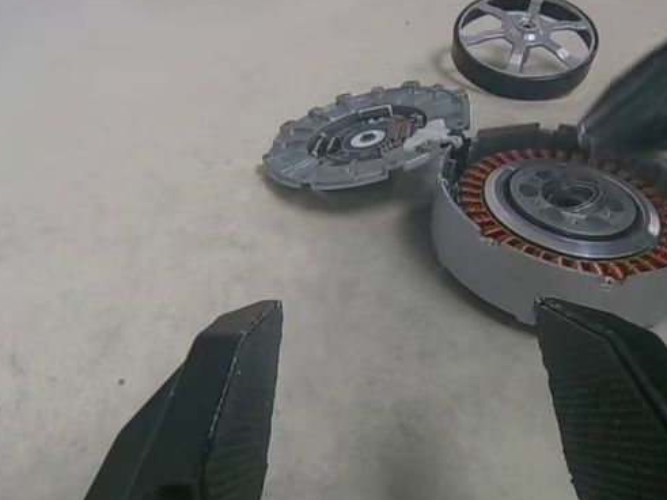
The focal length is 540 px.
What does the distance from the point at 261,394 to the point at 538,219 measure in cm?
12.4

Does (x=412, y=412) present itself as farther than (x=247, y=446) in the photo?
Yes

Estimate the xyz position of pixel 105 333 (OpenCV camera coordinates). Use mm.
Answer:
(-70, 26, 165)

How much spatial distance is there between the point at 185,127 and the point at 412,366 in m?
0.174

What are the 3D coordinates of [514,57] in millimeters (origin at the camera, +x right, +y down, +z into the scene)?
(101, -108, 298)

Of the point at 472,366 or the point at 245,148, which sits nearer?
the point at 472,366

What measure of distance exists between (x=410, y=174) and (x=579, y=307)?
0.149m

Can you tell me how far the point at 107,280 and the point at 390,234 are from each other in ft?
0.332

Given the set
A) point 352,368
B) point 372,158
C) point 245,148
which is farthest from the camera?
point 245,148

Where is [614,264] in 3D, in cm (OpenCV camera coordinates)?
(8.6, 0.4, 16.1)

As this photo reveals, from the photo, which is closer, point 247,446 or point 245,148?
point 247,446

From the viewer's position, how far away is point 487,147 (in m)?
0.210

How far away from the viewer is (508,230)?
0.568 ft

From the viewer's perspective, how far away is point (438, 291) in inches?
7.12

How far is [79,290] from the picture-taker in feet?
0.586

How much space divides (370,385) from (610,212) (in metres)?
0.104

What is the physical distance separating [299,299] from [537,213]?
0.275 ft

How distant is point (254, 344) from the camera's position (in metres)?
0.085

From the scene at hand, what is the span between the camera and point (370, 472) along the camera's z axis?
131 mm

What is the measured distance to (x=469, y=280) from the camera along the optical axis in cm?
17.0

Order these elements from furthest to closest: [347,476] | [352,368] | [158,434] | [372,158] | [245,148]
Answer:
[245,148] → [372,158] → [352,368] → [347,476] → [158,434]

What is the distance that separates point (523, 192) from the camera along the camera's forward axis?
0.613 ft

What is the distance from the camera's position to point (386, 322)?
0.169 m
